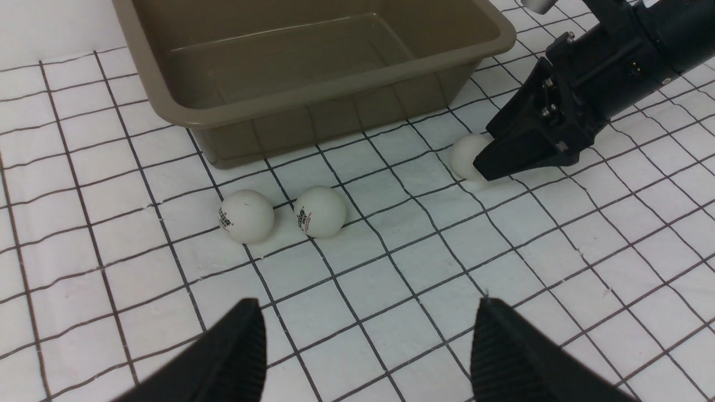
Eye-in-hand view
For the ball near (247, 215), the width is 0.039 m.
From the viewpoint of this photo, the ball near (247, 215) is 0.361 m away.
